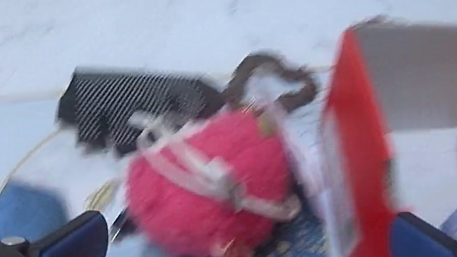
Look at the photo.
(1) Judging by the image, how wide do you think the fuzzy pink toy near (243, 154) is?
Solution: Approximately 66 mm
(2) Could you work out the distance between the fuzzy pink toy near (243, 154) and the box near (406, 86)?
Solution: Approximately 146 mm
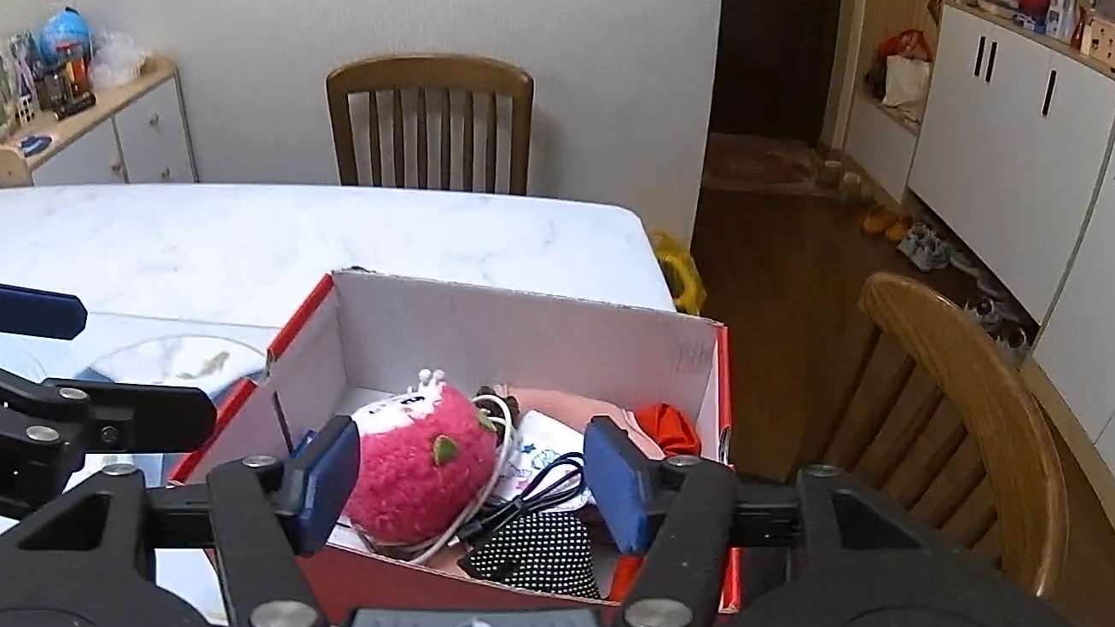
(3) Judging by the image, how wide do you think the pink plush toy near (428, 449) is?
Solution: Approximately 97 mm
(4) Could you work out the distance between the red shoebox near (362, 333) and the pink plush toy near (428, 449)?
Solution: Approximately 174 mm
